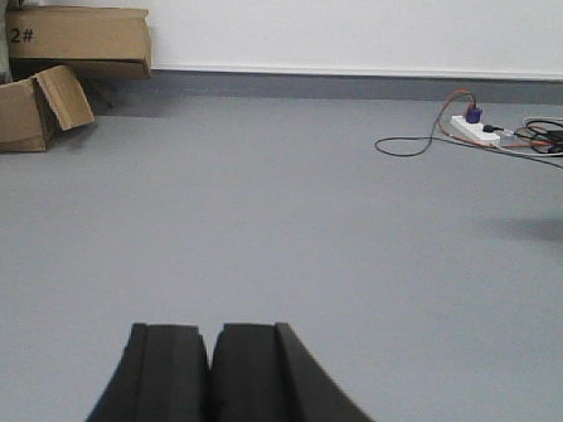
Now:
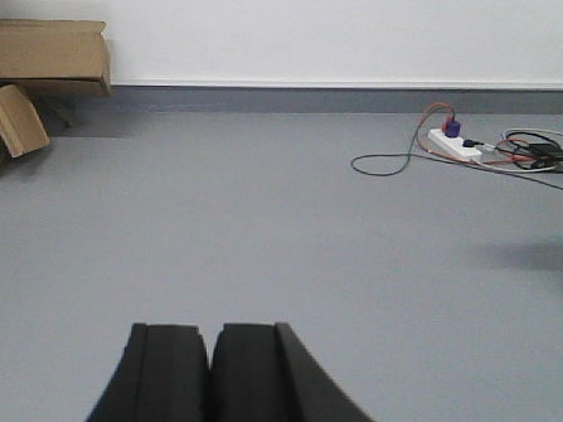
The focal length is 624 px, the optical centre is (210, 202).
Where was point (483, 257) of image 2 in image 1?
[495, 228]
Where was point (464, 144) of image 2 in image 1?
[484, 129]
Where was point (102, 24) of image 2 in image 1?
[145, 11]
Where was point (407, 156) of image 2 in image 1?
[429, 139]
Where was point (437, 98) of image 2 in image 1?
[460, 87]
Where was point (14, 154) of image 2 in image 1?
[64, 127]
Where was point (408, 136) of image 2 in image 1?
[431, 121]
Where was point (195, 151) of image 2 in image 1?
[228, 131]
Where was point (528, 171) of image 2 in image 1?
[545, 156]
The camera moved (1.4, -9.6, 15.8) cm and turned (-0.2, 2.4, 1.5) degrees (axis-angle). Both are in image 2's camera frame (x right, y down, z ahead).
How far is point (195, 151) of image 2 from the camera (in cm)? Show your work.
Match in image 1: (228, 131)
Lens distortion: small
With the camera's turn undone = (228, 131) rotated by (0.2, -2.4, -1.5) degrees = (200, 129)
Parallax in y = 129 - 151 = -22 px
Pixels from centre = 129 - 202 = -73 px
Depth = (focal length * move down - pixels from centre * move ahead) / parallax = (624 * (-9.6) - (-73) * 15.8) / (-22) = (-5990.4 - (-1153.4)) / (-22) = -4837 / (-22) = 219.9 cm
